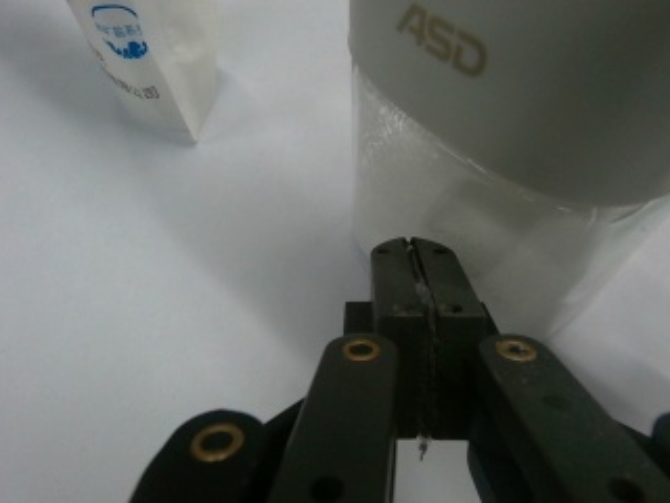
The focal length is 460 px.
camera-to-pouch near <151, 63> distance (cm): 15
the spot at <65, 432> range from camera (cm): 12
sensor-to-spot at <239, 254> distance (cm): 15
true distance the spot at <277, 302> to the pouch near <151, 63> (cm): 9
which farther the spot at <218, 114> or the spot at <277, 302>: spot at <218, 114>
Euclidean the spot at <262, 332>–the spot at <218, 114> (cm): 10
